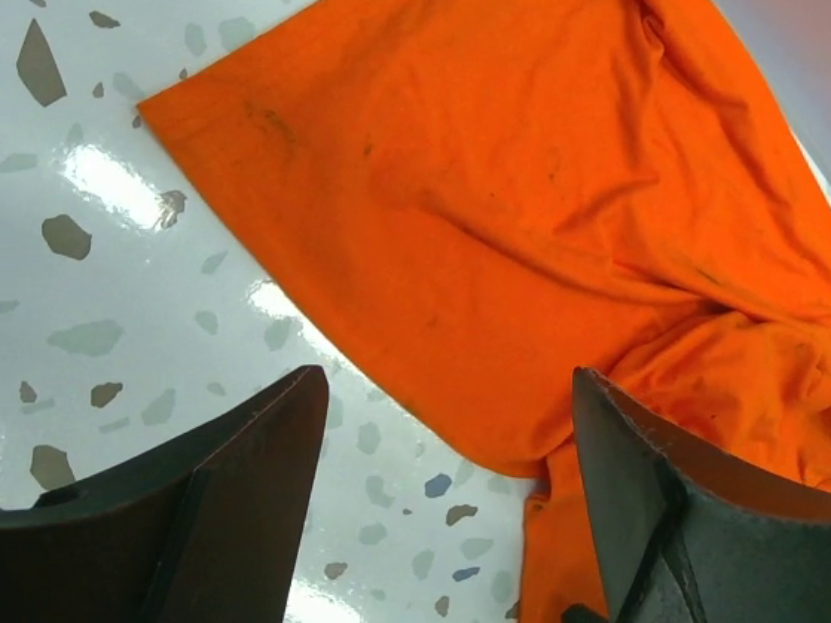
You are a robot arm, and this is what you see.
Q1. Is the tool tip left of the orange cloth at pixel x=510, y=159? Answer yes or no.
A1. Yes.

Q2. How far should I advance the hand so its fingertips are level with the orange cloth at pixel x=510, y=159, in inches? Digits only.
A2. 7.5

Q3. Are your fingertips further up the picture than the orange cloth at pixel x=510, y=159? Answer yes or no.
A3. No.

